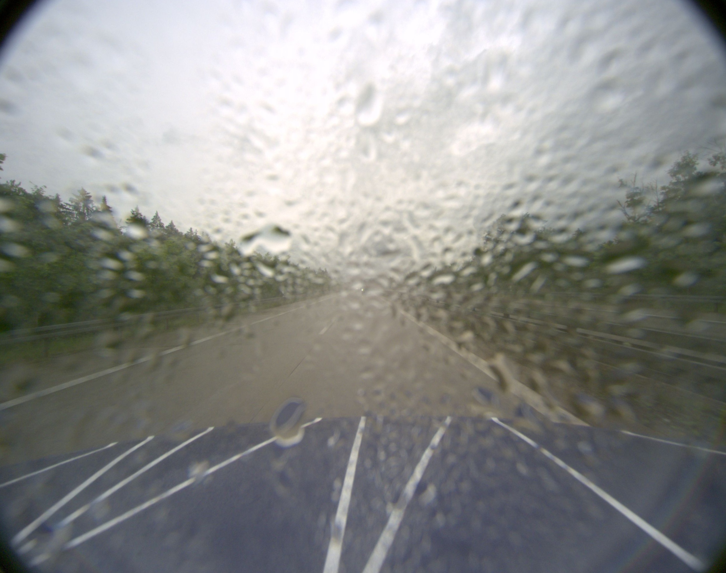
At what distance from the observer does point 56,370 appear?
5.81 metres

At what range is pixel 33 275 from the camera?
7377 millimetres

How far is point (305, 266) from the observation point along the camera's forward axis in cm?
4413

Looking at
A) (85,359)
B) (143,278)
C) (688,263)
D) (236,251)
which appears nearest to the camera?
(85,359)

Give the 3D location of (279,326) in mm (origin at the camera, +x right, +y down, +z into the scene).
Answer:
(-3680, 1619, 11106)

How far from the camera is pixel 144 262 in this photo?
12586mm

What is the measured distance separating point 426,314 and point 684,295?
52.2 feet

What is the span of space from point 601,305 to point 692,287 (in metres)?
4.14

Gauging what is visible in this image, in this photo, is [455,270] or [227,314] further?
[455,270]

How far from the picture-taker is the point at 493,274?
37173 mm

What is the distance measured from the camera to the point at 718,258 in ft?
46.6

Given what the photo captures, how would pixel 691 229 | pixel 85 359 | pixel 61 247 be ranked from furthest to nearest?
1. pixel 691 229
2. pixel 61 247
3. pixel 85 359

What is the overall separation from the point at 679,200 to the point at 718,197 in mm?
8965

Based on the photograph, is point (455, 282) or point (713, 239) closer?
point (713, 239)

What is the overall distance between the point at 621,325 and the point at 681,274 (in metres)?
11.0

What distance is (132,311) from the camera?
39.7ft

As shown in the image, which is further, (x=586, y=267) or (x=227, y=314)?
(x=586, y=267)

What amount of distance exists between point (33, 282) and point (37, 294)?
0.47 metres

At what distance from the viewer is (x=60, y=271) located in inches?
354

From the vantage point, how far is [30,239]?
9353mm

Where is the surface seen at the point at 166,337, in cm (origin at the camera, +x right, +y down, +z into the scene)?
(-748, 182, 965)

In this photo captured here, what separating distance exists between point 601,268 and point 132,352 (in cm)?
2965

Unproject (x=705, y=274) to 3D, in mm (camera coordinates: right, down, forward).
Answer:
(19419, -867, 14529)
